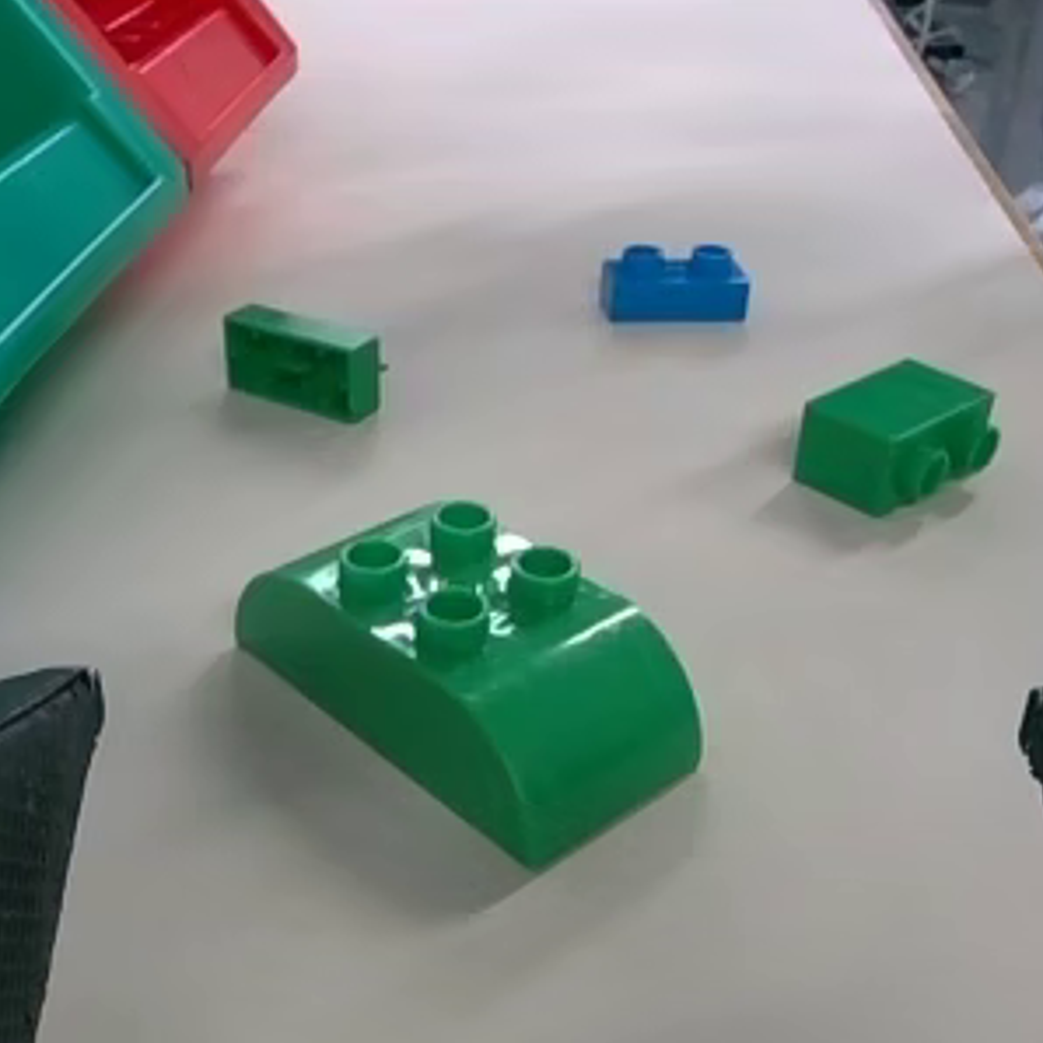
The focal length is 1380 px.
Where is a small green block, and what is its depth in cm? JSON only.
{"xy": [901, 432], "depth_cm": 23.7}
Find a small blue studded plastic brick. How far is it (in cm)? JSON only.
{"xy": [645, 285], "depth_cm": 31.0}
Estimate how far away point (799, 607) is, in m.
0.220
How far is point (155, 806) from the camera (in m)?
0.181
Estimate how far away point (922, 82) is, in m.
0.493
